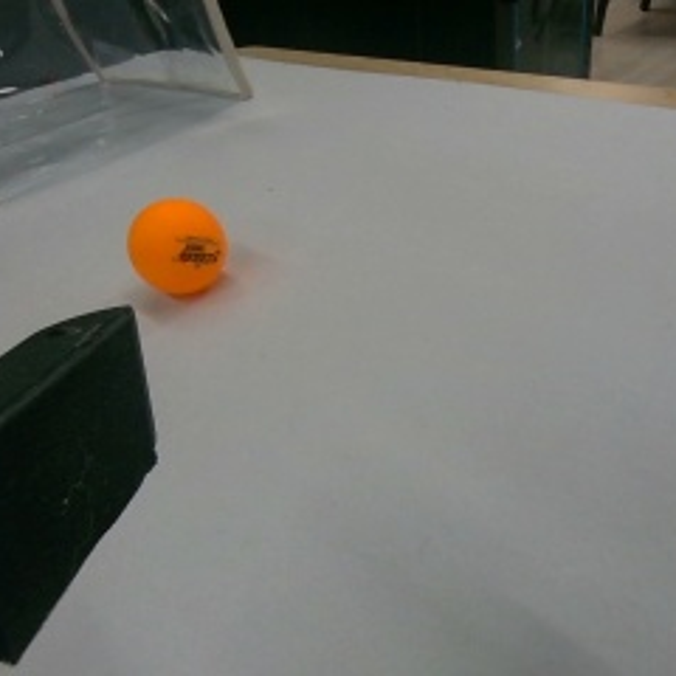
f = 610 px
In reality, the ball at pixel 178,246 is 1.6 inches wide.
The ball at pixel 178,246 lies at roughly 9.7 inches from the camera.
